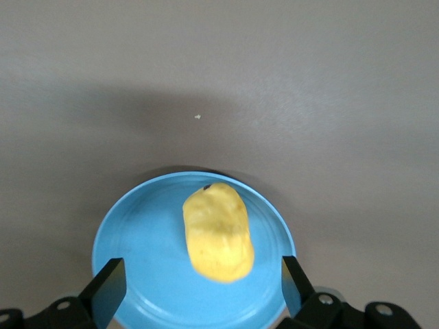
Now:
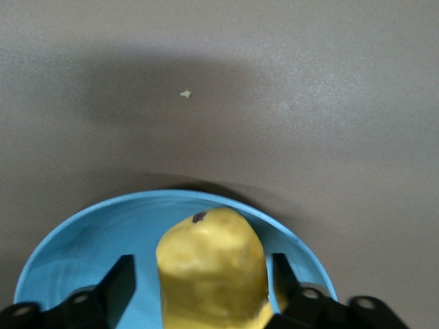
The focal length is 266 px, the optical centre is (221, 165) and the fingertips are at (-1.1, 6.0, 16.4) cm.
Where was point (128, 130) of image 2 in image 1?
[163, 138]
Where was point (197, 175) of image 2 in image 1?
[205, 164]
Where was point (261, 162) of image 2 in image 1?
[243, 156]
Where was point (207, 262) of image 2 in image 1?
[213, 209]
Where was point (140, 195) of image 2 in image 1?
[173, 174]
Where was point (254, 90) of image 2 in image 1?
[237, 113]
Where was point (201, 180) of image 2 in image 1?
[207, 168]
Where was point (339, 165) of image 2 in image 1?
[291, 157]
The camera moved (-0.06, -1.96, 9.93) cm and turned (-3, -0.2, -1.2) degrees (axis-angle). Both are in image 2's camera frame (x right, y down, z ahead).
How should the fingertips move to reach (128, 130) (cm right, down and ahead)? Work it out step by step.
Same point in image 1: (163, 138)
Lens distortion: small
With the camera's turn undone = (163, 138) rotated by (3, 0.2, 1.2) degrees = (164, 123)
Disparity in x = 164 − 128 = 36 px
Pixels from centre = 164 − 221 = -57 px
Depth = (focal length × move right − pixels from centre × move ahead) / disparity = (266 × (-0.06) − (-57) × 9.93) / 36 = (-15.96 − (-566.01)) / 36 = 550.05 / 36 = 15.3 cm
Right of the camera = (x − centre x) × depth / focal length = (128 − 221) × 15.3 / 266 = -5.3 cm
Down from the camera = (y − centre y) × depth / focal length = (130 − 165) × 15.3 / 266 = -2.0 cm
From the fingertips = (right, down, depth) − fingertips = (-5.3, -2.0, 15.3) − (-1.1, 6.0, 16.4) = (-4.2, -8.0, -1.1) cm
If I closed now, would that point be between the fingertips? no
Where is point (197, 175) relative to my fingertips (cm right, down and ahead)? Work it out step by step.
Same point in image 1: (205, 164)
Lens distortion: small
With the camera's turn undone = (205, 164) rotated by (3, 0.2, 1.2) degrees = (206, 150)
Disparity in y = 150 − 175 = -25 px
Pixels from centre = 150 − 165 = -15 px
Depth = (focal length × move down − pixels from centre × move ahead) / disparity = (266 × (-1.96) − (-15) × 9.93) / (-25) = (-521.36 − (-148.95)) / (-25) = -372.41 / (-25) = 14.9 cm
Right of the camera = (x − centre x) × depth / focal length = (197 − 221) × 14.9 / 266 = -1.3 cm
Down from the camera = (y − centre y) × depth / focal length = (175 − 165) × 14.9 / 266 = 0.6 cm
From the fingertips = (right, down, depth) − fingertips = (-1.3, 0.6, 14.9) − (-1.1, 6.0, 16.4) = (-0.2, -5.4, -1.5) cm
If I closed now, would that point be between the fingertips? no
